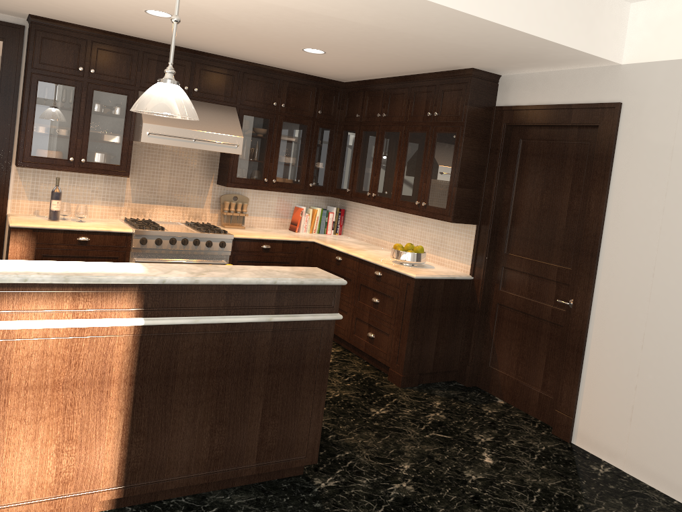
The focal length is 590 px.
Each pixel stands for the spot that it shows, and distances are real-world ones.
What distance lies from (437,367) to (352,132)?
258 cm

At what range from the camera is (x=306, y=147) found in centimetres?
621

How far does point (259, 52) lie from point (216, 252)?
6.14 ft

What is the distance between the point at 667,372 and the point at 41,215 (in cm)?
503

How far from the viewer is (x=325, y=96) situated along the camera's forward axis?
6.22 meters

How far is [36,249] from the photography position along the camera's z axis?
15.8ft

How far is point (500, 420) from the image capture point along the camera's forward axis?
14.6 ft

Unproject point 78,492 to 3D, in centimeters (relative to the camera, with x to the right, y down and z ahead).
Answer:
(-112, 101, 266)

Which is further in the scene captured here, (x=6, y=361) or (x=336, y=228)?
(x=336, y=228)

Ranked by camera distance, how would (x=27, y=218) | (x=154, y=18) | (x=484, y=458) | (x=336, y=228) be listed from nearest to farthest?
(x=484, y=458) < (x=154, y=18) < (x=27, y=218) < (x=336, y=228)

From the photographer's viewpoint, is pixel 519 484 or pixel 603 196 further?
pixel 603 196

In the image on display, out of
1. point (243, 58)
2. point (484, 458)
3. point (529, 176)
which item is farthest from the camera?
point (243, 58)

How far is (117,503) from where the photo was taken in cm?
283

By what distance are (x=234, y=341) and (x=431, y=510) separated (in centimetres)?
134

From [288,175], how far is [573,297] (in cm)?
315

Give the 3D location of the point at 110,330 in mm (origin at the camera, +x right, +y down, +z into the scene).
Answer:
(-982, 312, 2572)

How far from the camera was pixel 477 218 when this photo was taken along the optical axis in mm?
4954

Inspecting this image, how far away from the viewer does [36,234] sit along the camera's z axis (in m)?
4.80

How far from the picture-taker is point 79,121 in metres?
5.05

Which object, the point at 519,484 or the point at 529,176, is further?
the point at 529,176

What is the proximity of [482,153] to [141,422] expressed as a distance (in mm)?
3359

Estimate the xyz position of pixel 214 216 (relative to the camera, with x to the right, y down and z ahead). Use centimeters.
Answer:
(-131, -41, 616)

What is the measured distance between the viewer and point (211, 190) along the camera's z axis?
19.9 feet
